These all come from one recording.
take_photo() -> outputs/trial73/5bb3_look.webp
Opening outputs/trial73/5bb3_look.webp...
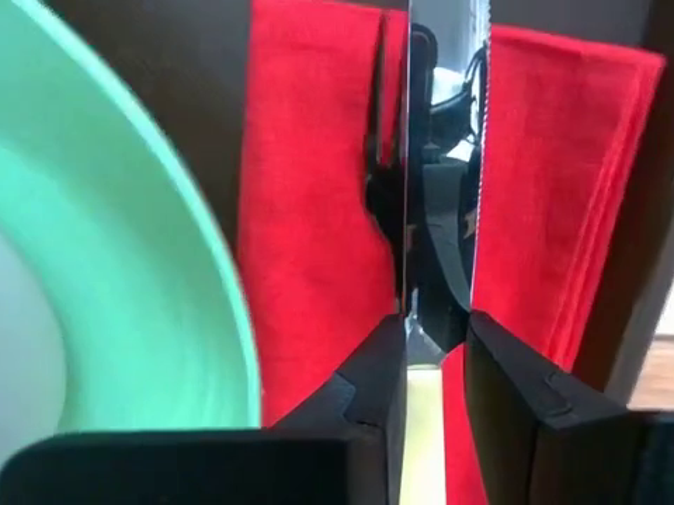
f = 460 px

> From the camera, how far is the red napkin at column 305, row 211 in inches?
6.0 inches
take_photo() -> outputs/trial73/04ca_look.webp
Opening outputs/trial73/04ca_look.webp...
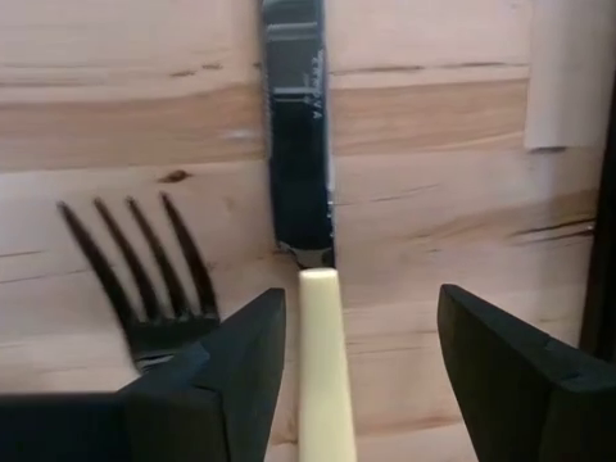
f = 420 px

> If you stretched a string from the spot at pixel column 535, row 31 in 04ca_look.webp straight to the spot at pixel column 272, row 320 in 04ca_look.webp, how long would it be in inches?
3.6 inches
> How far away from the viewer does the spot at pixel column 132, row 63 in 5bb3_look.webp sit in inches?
5.7 inches
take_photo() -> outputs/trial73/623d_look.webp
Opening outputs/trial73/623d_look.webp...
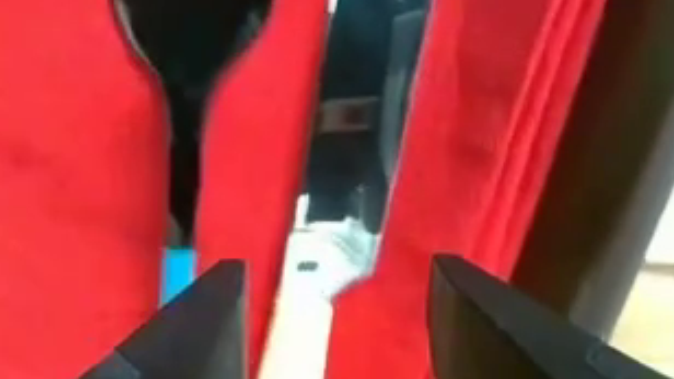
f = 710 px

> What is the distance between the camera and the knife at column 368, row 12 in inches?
4.6 inches
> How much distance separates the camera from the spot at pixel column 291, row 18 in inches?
4.6 inches
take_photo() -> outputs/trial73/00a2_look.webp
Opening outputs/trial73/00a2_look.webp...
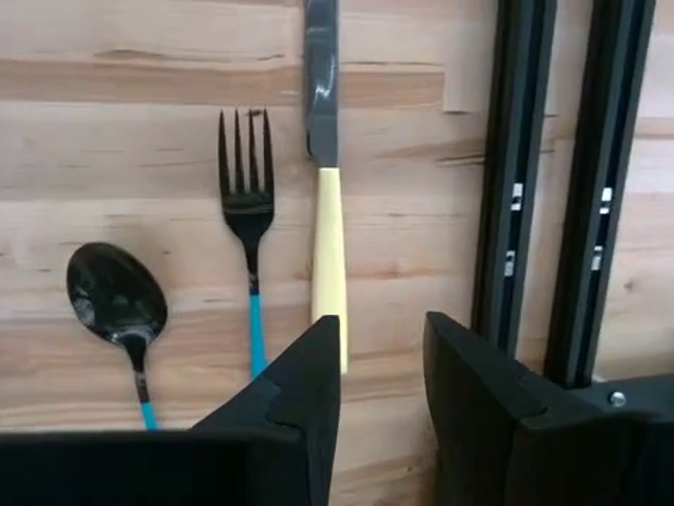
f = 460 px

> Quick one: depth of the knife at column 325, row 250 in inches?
9.0 inches
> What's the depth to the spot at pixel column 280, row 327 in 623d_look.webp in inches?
5.4 inches
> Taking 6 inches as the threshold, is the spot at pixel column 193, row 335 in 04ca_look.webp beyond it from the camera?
no
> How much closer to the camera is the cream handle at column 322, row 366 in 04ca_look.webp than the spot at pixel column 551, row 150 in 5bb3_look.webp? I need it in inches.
0.8 inches
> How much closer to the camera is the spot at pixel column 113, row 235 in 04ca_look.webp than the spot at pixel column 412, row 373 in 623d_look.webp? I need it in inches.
1.8 inches
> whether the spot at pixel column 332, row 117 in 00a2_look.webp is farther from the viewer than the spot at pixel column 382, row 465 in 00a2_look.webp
no
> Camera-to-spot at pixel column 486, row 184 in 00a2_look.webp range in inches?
9.4 inches
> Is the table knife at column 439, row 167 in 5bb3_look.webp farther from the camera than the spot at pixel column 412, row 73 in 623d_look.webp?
no
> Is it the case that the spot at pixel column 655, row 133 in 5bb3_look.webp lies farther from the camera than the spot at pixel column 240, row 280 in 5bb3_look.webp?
no
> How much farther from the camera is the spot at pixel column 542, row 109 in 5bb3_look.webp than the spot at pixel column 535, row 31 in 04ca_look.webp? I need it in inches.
1.2 inches
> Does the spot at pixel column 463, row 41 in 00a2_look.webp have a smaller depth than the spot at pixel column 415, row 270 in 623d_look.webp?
no
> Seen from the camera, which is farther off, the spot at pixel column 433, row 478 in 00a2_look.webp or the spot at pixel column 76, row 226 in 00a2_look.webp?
the spot at pixel column 433, row 478 in 00a2_look.webp
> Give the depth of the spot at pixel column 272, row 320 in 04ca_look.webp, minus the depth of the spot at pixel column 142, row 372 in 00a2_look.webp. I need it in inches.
-5.5 inches
